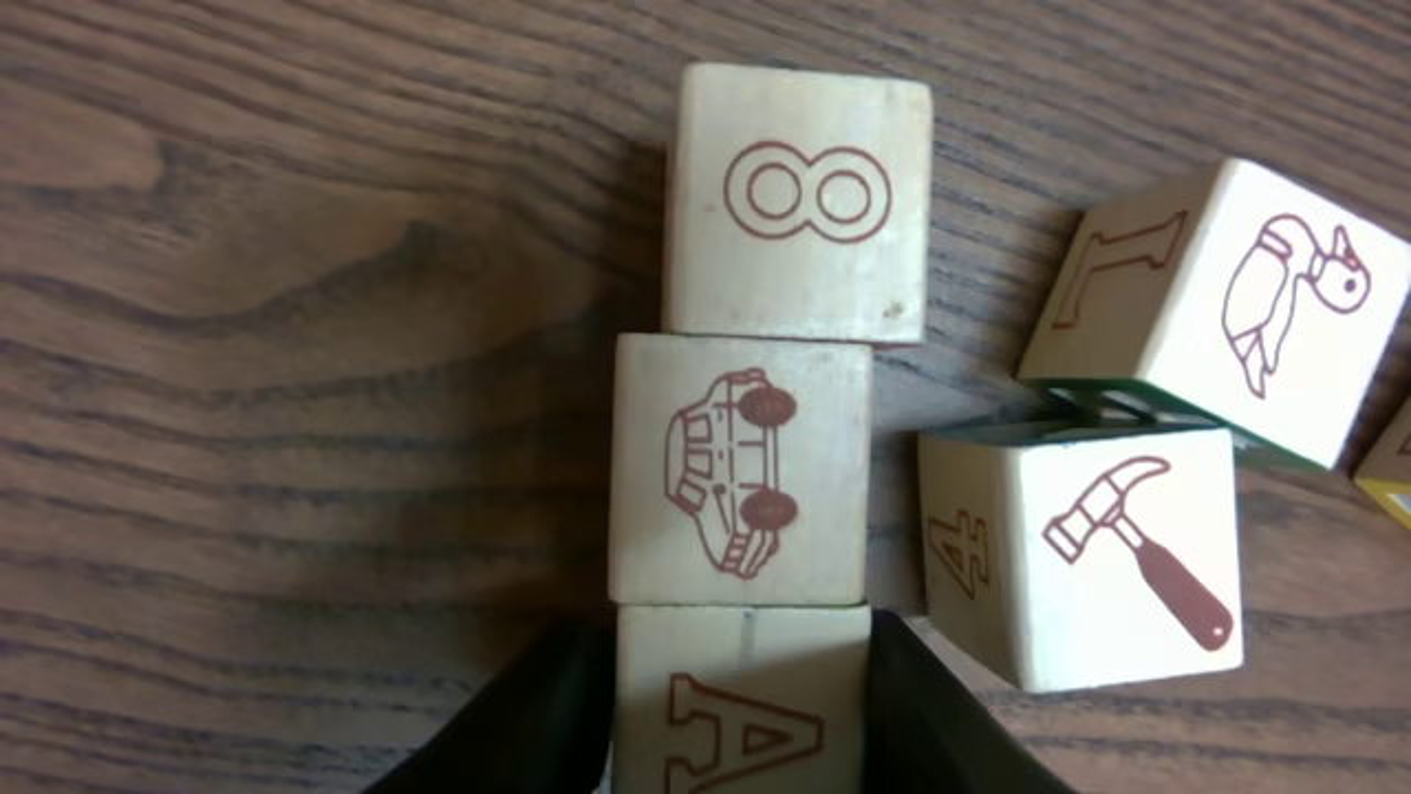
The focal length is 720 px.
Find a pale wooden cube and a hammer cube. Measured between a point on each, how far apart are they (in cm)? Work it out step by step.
Pale wooden cube: at (801, 153), depth ≈ 8.2 cm
Hammer cube: at (1081, 543), depth ≈ 8.8 cm
Difference across the image ≈ 5.8 cm
Depth difference = 8.8 - 8.2 = 0.6 cm
Total distance = √(difference across the image² + depth difference²) = √(5.8² + 0.6²) = 5.8 cm
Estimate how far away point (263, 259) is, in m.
0.106
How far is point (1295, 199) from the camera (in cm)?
9.0
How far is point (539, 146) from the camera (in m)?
0.110
